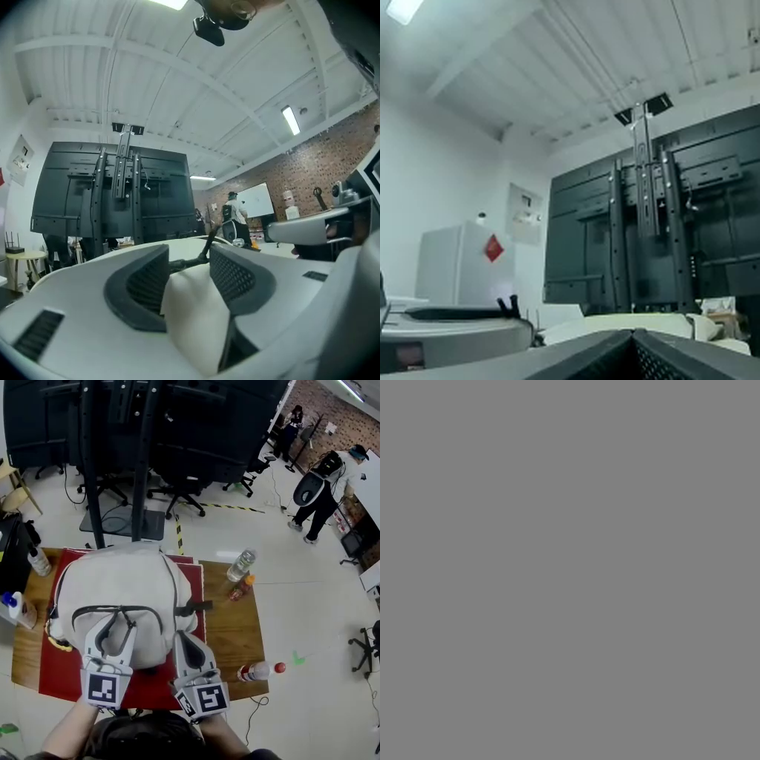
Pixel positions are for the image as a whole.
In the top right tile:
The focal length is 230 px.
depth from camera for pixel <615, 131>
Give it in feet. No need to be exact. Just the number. 9
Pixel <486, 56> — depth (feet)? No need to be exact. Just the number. 7
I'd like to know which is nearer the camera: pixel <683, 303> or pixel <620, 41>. pixel <683, 303>
